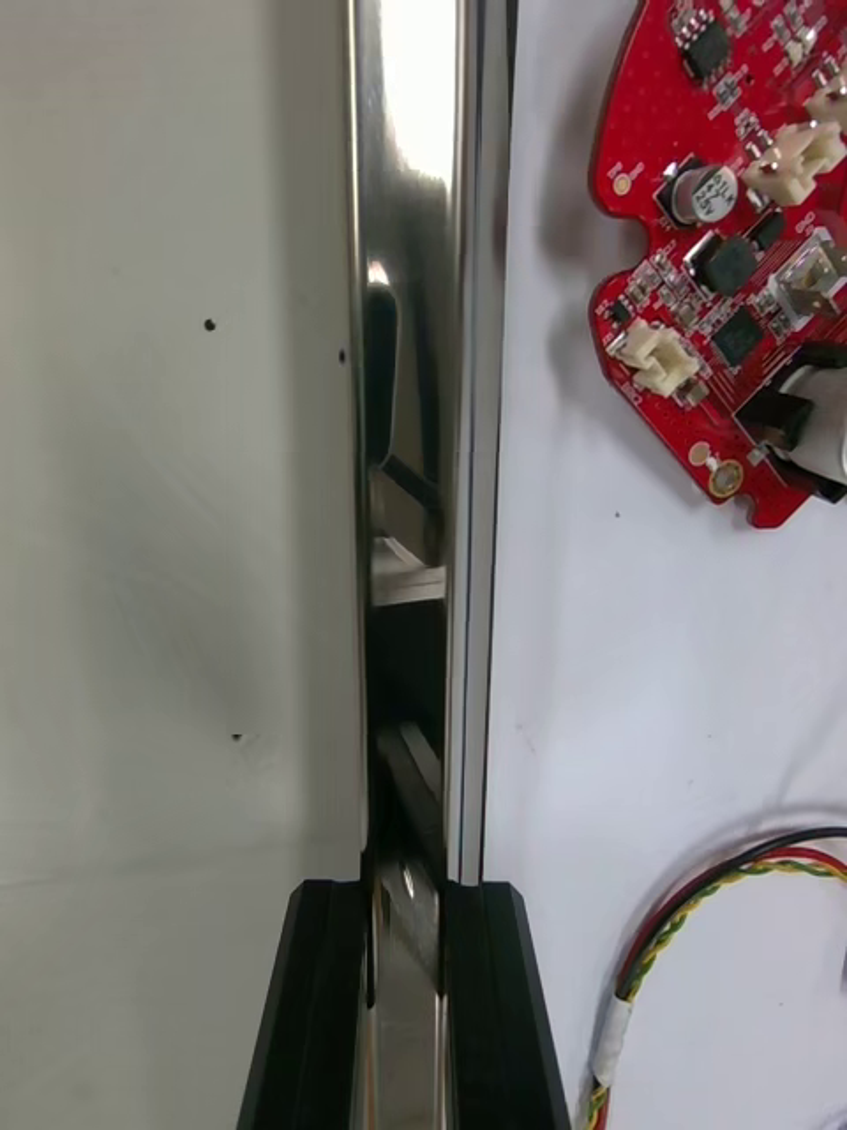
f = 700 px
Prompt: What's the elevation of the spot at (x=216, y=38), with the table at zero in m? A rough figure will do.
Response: Its height is 0.00 m.

